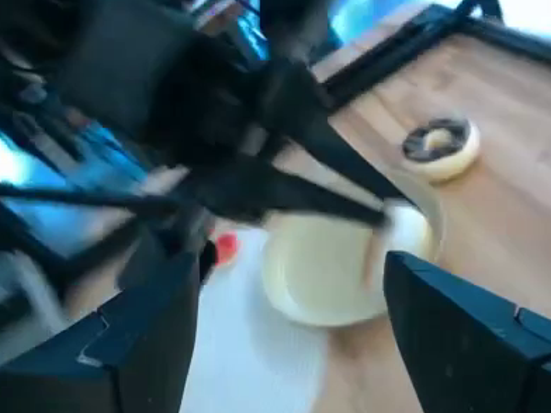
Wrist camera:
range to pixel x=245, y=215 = 21 cm
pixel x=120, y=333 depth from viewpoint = 7 cm
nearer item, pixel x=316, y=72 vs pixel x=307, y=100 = pixel x=307, y=100
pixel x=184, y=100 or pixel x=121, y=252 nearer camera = pixel x=184, y=100
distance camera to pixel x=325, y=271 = 49 cm
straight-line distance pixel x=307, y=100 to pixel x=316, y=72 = 63 cm
